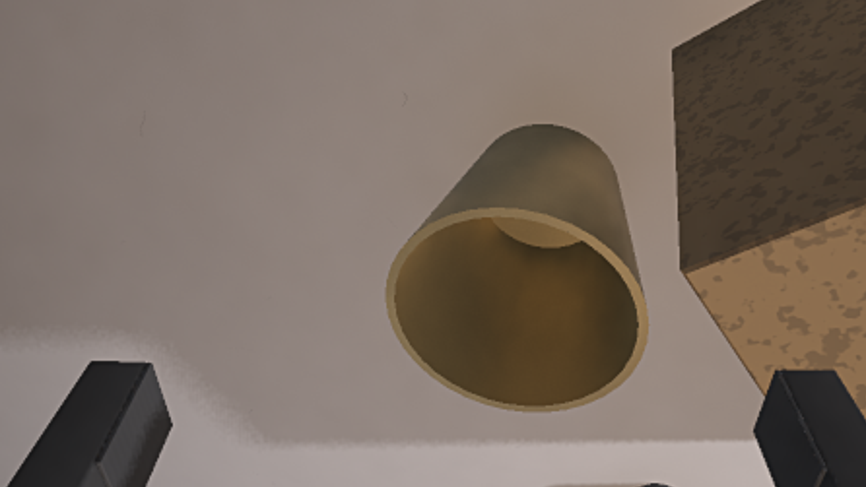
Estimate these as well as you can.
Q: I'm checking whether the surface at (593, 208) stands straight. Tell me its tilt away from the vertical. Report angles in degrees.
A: 9 degrees
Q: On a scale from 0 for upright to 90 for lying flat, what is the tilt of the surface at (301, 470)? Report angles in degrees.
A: 90 degrees
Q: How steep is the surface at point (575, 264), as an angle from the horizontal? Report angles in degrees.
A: 81 degrees
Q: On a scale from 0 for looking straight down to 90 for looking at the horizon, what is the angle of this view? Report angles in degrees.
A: 39 degrees
